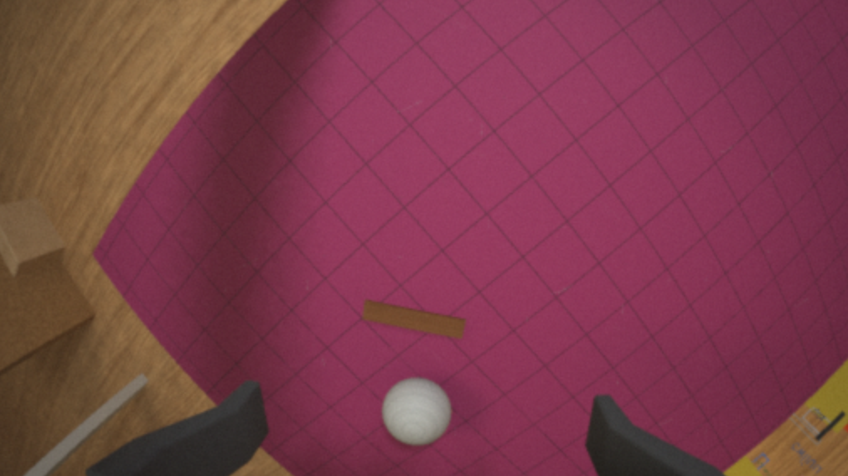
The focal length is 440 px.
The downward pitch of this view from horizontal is 77 degrees.
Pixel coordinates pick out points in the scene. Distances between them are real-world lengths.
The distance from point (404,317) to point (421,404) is 70 mm.
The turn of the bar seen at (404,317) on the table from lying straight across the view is 10 degrees.
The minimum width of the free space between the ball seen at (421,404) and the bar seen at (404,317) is 38 mm.
